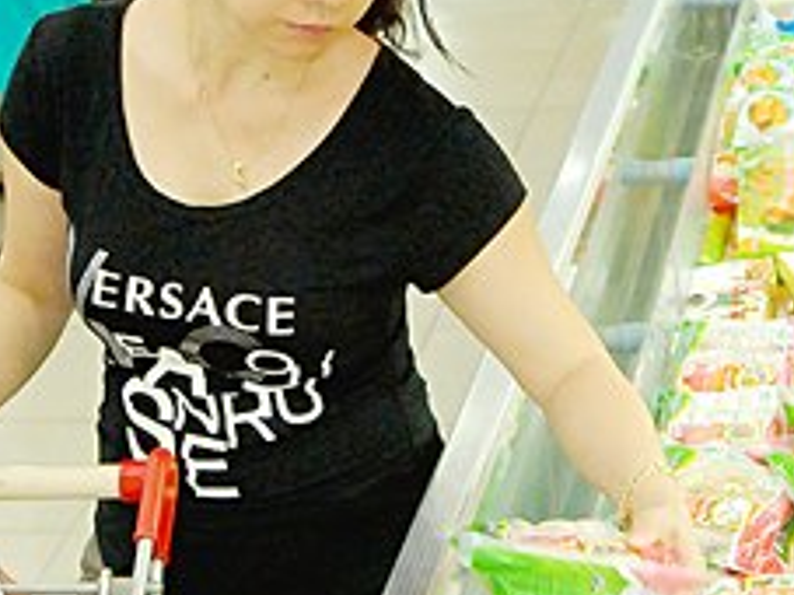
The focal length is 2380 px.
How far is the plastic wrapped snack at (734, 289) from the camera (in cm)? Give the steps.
Edge pixels: (687, 289), (774, 289)
Actual size: about 10.8 cm
Apparent size = 774 - 687 = 87 px
Distance = focal length * actual size / apparent size = 2380 * 10.8 / 87 = 295.4 cm
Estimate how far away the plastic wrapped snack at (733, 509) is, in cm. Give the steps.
Edge pixels: (733, 448), (733, 571)
Actual size: about 12.5 cm
Apparent size = 571 - 448 = 123 px
Distance = focal length * actual size / apparent size = 2380 * 12.5 / 123 = 241.9 cm
